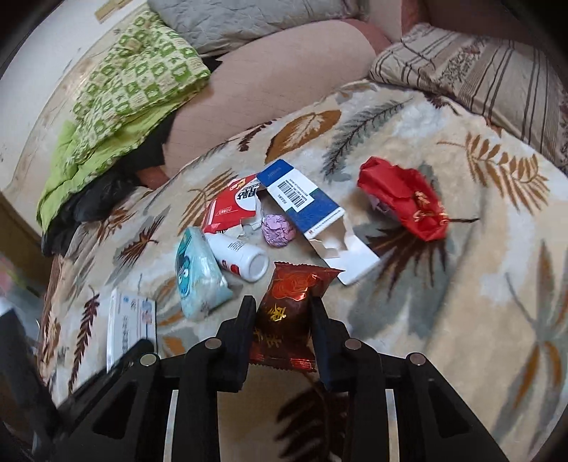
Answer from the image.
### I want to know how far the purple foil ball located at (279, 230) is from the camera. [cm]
Approximately 18.0cm.

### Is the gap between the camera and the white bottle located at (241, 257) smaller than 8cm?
No.

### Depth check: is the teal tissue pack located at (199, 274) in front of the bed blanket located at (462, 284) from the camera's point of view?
No.

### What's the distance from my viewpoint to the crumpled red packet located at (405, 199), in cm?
Maybe 14.6cm.

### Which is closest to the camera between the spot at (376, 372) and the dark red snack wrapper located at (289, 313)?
The spot at (376, 372) is closer to the camera.

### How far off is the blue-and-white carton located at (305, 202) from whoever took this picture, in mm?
167mm or so.

